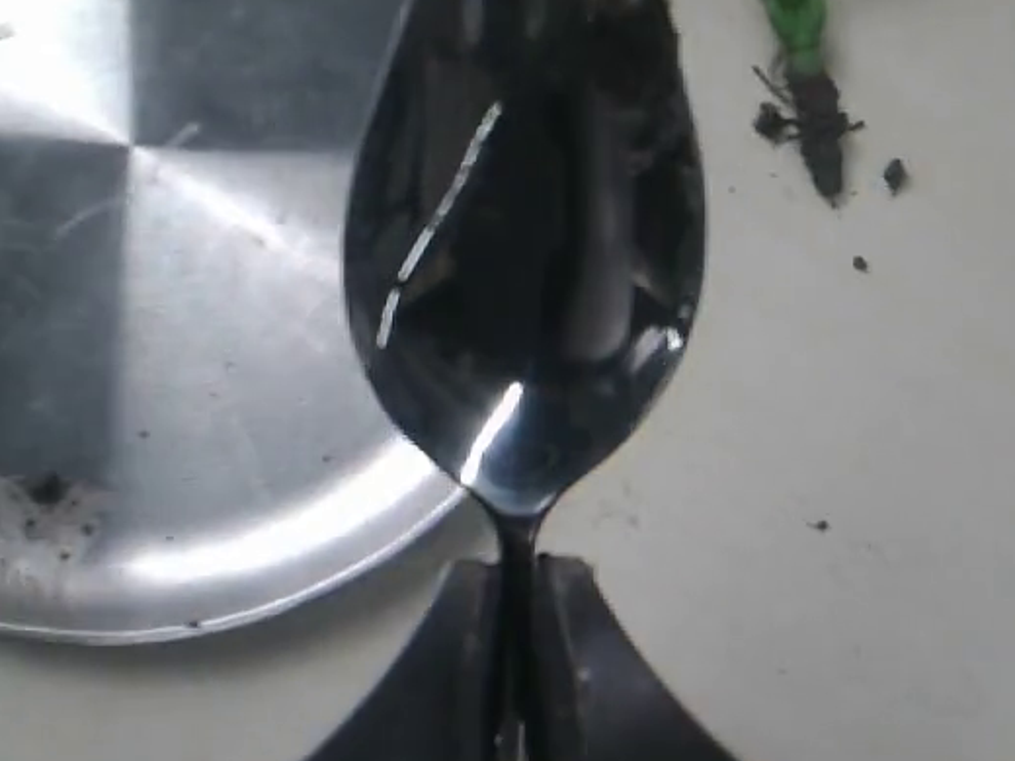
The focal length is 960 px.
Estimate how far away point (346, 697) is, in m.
0.269
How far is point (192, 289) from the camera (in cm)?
26.7
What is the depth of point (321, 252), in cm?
27.2
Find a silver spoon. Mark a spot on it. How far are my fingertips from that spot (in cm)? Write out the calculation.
Where the fingertips would meet: at (518, 627), depth ≈ 12.0 cm
Silver spoon: at (522, 274), depth ≈ 10.0 cm
Ahead = object depth - fingertip depth = 10.0 - 12.0 = -2.0 cm
Right of the fingertips ≈ 0.1 cm
Down from the fingertips ≈ -4.2 cm
Distance = √(ahead² + right² + down²) = √((-2.0)² + 0.1² + (-4.2)²) = 4.7 cm
